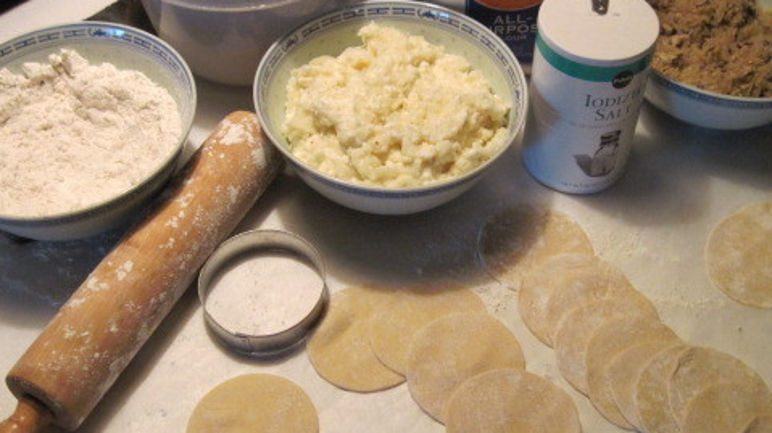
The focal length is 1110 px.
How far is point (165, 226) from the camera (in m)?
0.682
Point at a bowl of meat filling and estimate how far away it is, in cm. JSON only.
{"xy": [737, 32], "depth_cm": 74.9}
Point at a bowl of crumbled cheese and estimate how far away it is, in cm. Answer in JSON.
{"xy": [392, 103], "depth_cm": 70.8}
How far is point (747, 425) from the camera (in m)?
0.631
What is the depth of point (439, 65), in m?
0.741
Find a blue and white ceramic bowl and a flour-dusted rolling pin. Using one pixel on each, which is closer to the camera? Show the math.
Blue and white ceramic bowl: pixel (347, 36), depth ≈ 77.2 cm
Flour-dusted rolling pin: pixel (123, 300), depth ≈ 65.3 cm
Compare the depths: 65.3 < 77.2
Closer: flour-dusted rolling pin
